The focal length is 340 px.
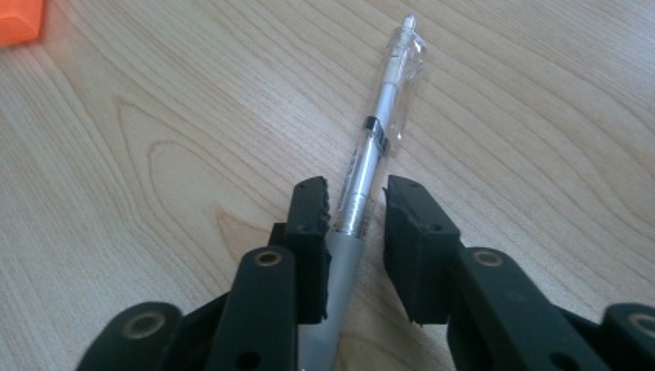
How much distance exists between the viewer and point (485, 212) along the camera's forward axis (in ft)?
0.368

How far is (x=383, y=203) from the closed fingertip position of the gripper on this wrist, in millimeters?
11

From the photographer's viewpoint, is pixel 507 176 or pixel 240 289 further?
pixel 507 176

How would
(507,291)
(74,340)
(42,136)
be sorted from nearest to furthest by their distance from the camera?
(507,291) < (74,340) < (42,136)

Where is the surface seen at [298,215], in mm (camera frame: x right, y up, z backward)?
(-6, -7, -77)

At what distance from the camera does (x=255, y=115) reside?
13.3 centimetres

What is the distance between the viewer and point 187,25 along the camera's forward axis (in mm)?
154

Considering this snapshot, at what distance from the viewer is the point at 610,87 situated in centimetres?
12.6

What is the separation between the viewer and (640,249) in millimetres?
104

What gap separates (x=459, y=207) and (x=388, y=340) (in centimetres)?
4.9

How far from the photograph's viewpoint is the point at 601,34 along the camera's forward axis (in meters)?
0.136

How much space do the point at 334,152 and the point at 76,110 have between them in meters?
0.111

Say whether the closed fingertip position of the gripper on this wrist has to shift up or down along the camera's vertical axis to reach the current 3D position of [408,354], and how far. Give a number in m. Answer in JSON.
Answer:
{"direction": "down", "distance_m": 0.043}

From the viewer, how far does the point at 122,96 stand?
14.1 centimetres

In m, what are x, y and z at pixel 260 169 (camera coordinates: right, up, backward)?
(-0.024, 0.006, -0.124)

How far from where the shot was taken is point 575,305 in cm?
10.0

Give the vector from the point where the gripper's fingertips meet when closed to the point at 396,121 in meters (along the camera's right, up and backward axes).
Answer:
(0.017, 0.030, -0.013)

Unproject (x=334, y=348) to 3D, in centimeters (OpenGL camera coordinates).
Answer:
(0.2, -4.0, -8.1)

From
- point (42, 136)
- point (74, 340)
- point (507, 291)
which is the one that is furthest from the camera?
point (42, 136)

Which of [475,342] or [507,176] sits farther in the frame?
[507,176]

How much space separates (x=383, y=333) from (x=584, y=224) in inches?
2.92

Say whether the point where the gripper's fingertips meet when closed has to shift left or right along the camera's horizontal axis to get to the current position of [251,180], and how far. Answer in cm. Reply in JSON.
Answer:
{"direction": "left", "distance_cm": 3.6}

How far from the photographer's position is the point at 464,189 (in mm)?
116

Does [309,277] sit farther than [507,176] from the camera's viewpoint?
No

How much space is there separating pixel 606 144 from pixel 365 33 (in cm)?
10.1

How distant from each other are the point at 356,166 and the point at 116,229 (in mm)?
88

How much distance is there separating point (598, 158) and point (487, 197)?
0.139 ft
